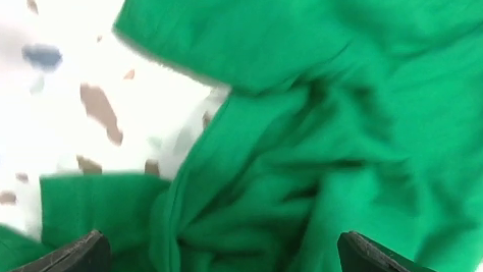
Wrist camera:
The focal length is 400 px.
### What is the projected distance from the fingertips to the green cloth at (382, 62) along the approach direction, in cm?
10.0 cm.

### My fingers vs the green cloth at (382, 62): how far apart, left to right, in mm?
Right: 81 mm.

